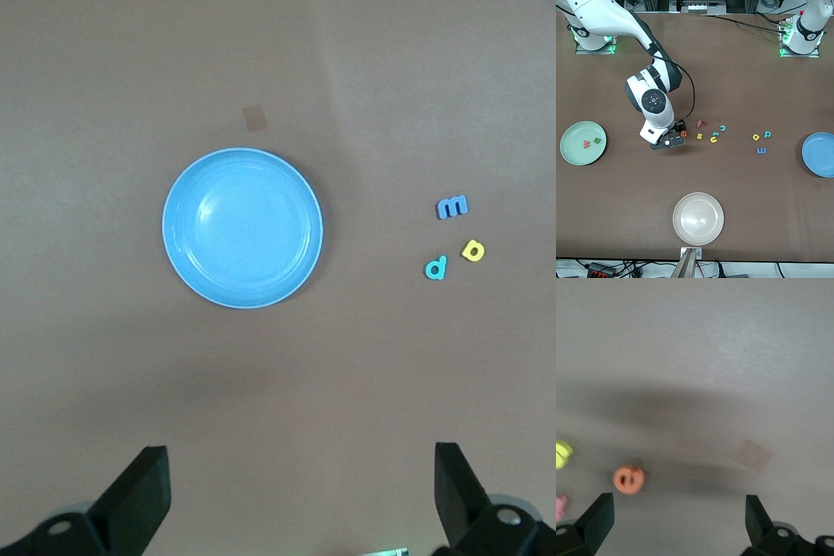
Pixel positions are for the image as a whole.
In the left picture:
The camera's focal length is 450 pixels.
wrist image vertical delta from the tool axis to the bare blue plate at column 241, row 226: up 9.8 centimetres
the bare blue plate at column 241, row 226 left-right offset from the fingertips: left 10.6 centimetres
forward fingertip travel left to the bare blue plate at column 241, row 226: 41.3 centimetres
